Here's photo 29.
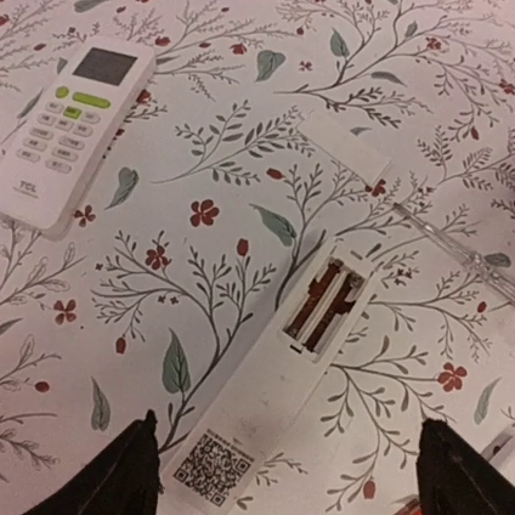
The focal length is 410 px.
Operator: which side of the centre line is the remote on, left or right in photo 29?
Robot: left
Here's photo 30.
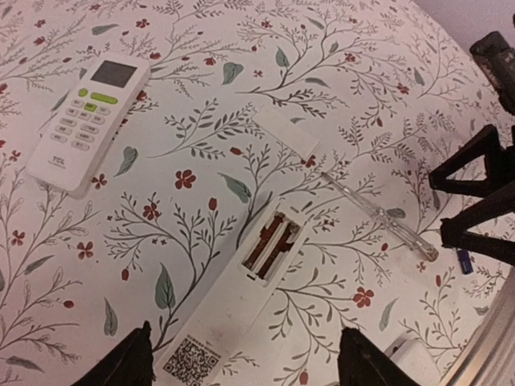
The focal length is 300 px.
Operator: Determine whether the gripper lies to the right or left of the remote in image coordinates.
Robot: right
